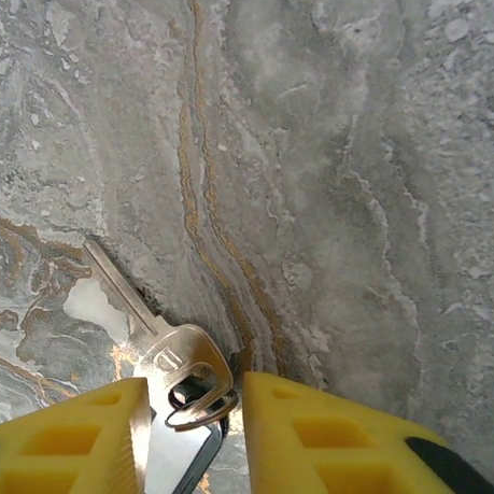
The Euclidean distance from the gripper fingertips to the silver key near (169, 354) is 0.7 inches.
